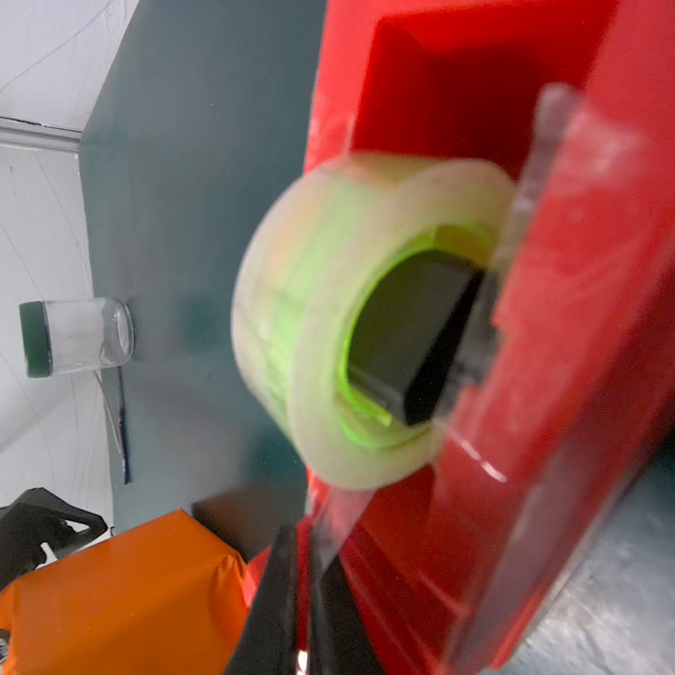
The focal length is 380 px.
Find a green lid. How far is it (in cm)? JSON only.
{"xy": [37, 340], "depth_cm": 42.9}
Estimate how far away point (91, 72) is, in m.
0.529
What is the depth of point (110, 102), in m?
0.480
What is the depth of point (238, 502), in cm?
27.2
